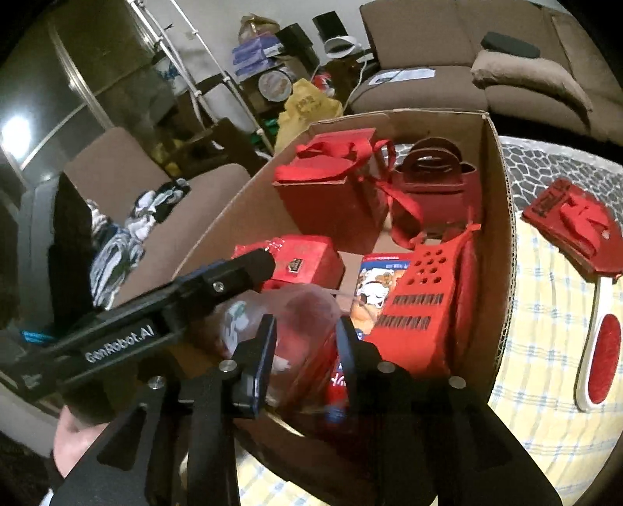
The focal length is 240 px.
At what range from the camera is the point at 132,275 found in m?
0.584

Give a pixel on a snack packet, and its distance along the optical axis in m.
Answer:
(378, 288), 0.188 m

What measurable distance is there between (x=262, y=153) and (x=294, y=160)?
0.887m

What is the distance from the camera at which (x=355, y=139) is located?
0.864ft

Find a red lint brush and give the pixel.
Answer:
(600, 358)

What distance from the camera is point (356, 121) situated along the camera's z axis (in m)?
0.277

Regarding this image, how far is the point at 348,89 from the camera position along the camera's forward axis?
34.84 inches

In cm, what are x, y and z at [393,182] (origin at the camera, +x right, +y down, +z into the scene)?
(10.1, -8.8, 25.5)

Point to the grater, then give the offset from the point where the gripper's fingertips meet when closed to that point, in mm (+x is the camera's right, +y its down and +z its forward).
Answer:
(421, 308), offset (68, -7, 2)

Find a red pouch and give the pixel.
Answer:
(572, 222)

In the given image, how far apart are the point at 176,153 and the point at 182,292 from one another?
4.207ft

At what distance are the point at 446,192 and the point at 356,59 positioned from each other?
44.51 inches

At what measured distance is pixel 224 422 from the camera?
0.174 ft

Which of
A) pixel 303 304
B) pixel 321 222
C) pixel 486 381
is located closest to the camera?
pixel 486 381

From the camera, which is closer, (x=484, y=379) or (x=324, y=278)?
(x=484, y=379)

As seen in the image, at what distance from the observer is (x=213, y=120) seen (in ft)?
2.590

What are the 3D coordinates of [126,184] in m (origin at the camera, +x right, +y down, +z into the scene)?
(-0.816, -0.338, 0.826)

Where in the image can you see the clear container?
[304,311]

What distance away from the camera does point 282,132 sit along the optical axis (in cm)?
99.6

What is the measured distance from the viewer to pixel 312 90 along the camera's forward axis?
29.74 inches

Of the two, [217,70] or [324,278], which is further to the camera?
[217,70]

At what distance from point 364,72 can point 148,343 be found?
1.341 m
